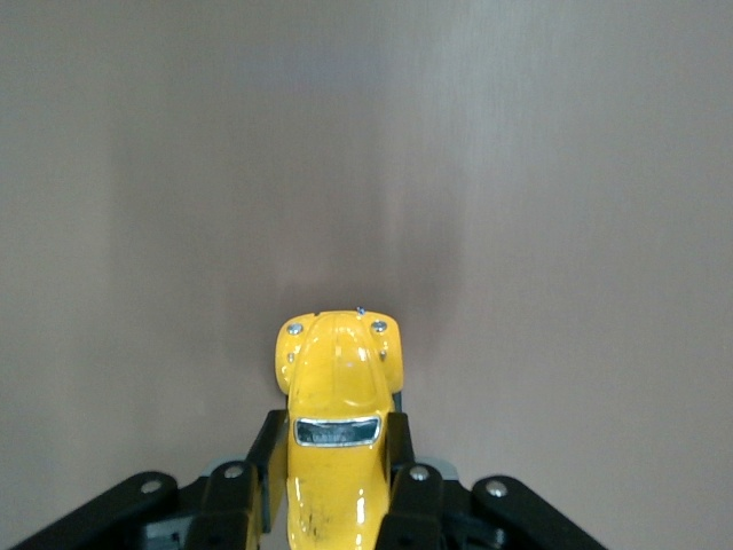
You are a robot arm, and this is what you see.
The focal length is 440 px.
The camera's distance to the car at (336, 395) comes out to 14cm.
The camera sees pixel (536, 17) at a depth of 17cm.
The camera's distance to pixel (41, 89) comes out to 17cm.
